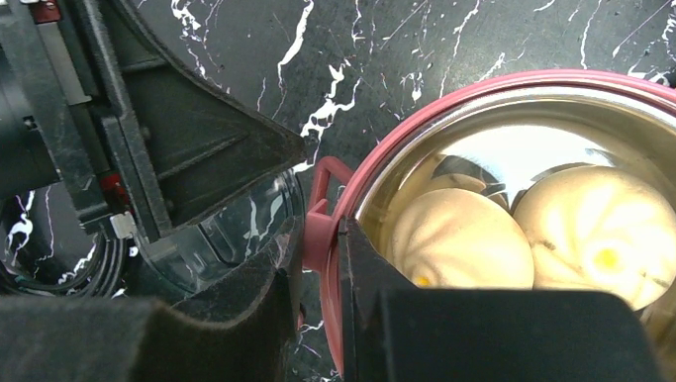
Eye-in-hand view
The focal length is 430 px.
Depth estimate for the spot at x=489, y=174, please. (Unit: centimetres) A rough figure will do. 17 cm
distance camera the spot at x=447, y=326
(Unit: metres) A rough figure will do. 0.03 m
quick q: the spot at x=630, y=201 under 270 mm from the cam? Yes
